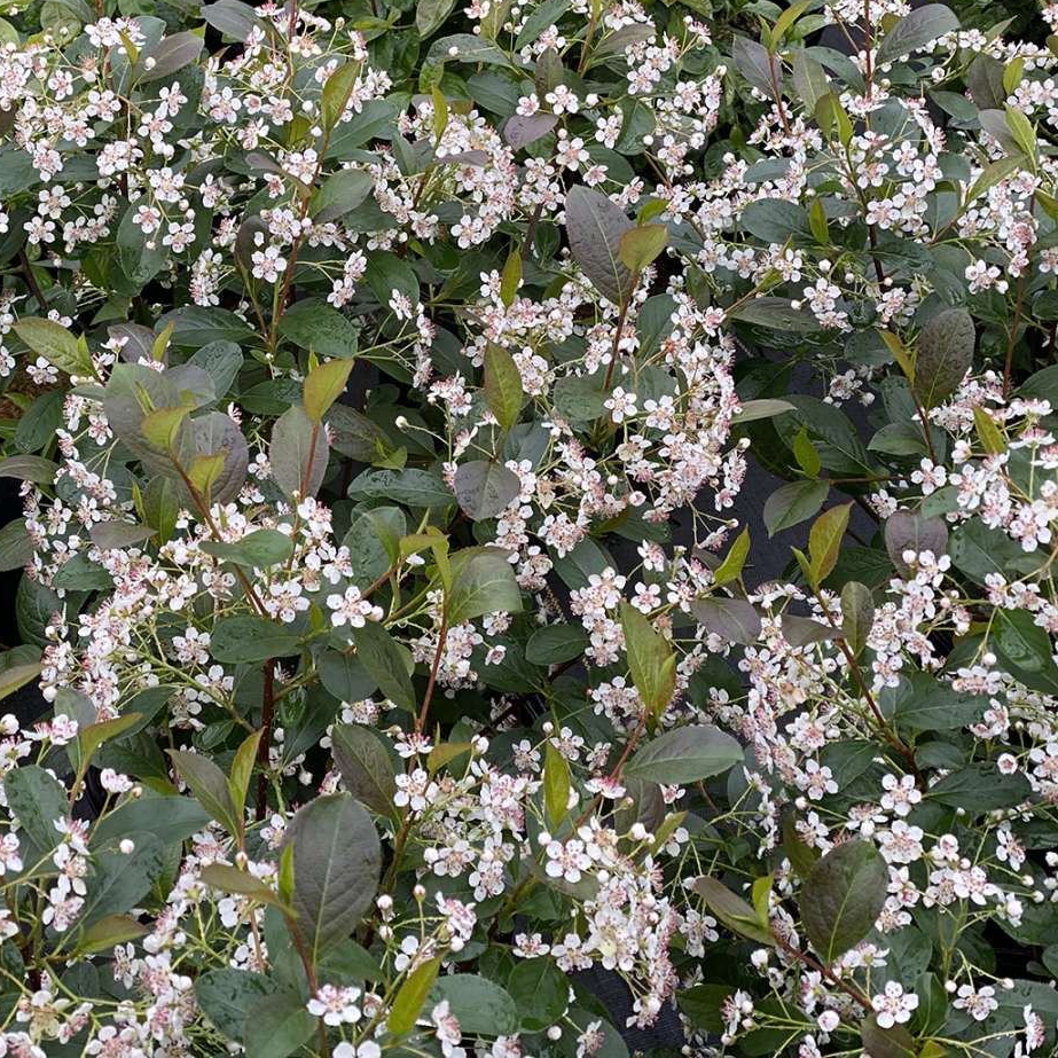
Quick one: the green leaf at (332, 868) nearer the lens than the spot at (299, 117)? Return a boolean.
True

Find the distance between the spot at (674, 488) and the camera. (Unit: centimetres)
114.7 centimetres.

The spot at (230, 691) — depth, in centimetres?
112.2 centimetres.

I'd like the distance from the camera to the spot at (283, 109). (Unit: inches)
48.4 inches.

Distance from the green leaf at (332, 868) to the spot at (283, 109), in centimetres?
46.5 centimetres.

